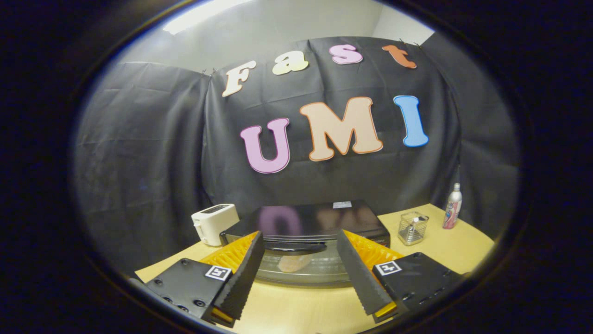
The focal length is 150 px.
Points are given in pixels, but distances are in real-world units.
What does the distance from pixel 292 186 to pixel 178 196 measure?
0.68 metres

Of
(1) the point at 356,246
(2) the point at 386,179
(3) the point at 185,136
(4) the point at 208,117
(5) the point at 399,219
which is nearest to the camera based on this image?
(1) the point at 356,246

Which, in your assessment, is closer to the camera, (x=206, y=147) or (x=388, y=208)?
(x=388, y=208)

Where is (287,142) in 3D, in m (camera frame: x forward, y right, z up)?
(0.721, -0.060, 0.168)

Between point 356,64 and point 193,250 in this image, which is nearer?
point 193,250

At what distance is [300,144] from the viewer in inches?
27.84

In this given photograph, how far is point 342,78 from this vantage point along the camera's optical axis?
62.3 cm

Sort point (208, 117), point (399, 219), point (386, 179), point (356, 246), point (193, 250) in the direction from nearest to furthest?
point (356, 246) → point (193, 250) → point (399, 219) → point (386, 179) → point (208, 117)

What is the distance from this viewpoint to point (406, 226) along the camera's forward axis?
388 millimetres

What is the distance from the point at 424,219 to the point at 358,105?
0.61m

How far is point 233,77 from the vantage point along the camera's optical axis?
2.699ft

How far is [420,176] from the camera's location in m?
0.58

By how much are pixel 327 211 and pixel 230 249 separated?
28.5 centimetres

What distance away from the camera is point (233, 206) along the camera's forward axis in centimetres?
64.2

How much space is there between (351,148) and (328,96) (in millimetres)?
317

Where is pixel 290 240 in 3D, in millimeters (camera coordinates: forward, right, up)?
(234, -17, -130)

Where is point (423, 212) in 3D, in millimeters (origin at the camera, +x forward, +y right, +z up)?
(505, 571, -208)

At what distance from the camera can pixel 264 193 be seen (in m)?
0.78

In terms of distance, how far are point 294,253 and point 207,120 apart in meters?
1.06

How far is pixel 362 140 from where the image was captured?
2.082 feet

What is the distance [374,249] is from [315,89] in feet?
2.61

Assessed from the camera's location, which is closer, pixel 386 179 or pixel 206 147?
pixel 386 179

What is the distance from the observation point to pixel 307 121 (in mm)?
685
